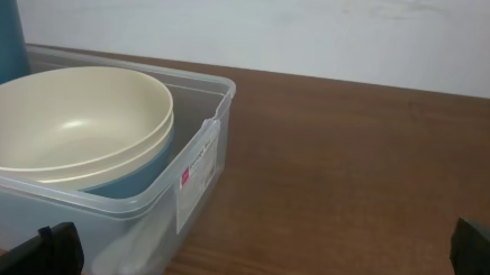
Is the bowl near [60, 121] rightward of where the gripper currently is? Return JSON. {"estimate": false}
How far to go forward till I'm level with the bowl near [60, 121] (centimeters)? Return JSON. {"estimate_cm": 26.2}
